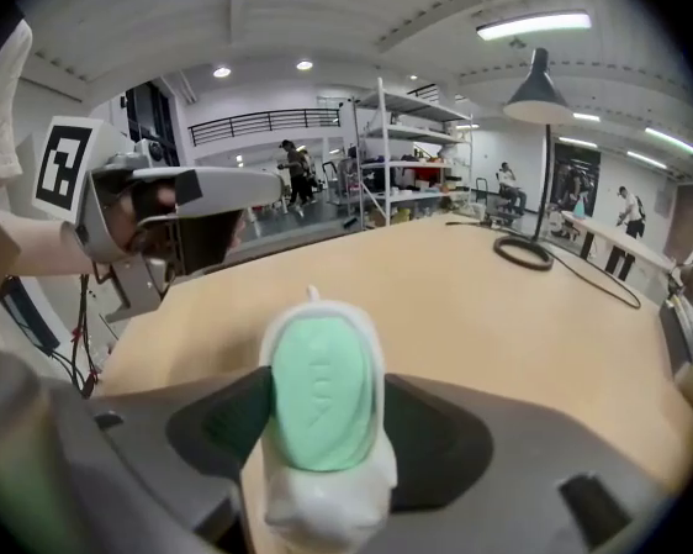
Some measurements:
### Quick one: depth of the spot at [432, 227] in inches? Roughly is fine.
Around 21 inches

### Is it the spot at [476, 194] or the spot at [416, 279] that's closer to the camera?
The spot at [416, 279]

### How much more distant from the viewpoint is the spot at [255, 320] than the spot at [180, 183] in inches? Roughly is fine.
Around 6 inches

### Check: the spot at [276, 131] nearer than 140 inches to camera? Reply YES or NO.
NO

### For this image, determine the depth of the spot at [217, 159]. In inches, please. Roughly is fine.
Around 238 inches

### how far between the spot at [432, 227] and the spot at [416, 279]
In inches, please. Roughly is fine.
Around 12 inches

